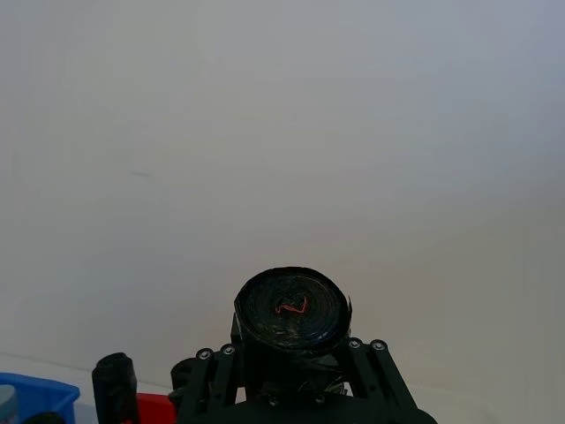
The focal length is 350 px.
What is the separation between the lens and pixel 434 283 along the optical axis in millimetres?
419

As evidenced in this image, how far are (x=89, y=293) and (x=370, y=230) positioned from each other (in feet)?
1.520

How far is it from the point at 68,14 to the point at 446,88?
51.7 centimetres

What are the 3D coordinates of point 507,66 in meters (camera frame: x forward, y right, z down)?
(0.359, 0.236, -0.152)

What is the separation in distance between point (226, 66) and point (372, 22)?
0.601 ft

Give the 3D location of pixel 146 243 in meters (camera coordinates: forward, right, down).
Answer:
(0.523, -0.204, 0.047)

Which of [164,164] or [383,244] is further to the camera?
[164,164]

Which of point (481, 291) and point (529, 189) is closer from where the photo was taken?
point (529, 189)

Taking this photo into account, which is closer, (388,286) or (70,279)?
(388,286)

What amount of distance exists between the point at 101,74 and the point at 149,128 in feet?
0.351

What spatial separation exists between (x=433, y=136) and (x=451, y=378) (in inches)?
11.89

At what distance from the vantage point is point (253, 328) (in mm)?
127

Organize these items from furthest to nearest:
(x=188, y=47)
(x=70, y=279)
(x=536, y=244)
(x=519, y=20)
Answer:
(x=70, y=279)
(x=188, y=47)
(x=536, y=244)
(x=519, y=20)

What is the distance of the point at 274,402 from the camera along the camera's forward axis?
0.364ft

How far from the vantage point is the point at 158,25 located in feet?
1.497

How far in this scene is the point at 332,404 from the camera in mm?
110

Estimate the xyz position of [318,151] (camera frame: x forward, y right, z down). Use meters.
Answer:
(0.429, 0.046, -0.075)

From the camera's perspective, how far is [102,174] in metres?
0.523

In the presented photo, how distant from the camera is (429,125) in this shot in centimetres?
39.0

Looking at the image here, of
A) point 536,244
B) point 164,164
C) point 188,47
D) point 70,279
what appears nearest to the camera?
point 536,244

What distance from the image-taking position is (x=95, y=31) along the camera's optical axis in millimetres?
483

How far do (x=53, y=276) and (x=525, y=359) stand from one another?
70.1 cm

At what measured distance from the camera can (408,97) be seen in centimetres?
39.1
